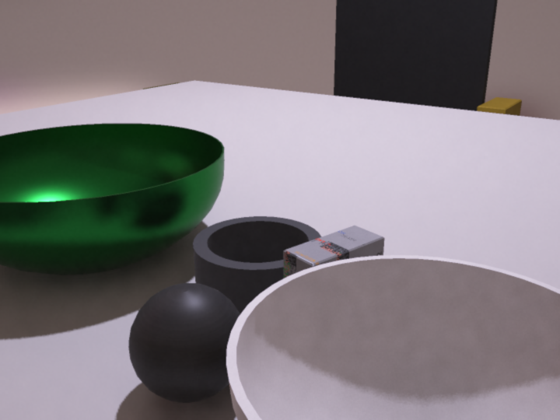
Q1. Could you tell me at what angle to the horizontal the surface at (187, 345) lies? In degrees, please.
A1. 63

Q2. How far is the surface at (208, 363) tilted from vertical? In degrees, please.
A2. 12

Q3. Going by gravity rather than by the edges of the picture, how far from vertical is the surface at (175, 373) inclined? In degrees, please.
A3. 3

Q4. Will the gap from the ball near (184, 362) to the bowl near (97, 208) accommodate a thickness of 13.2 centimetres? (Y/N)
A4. N

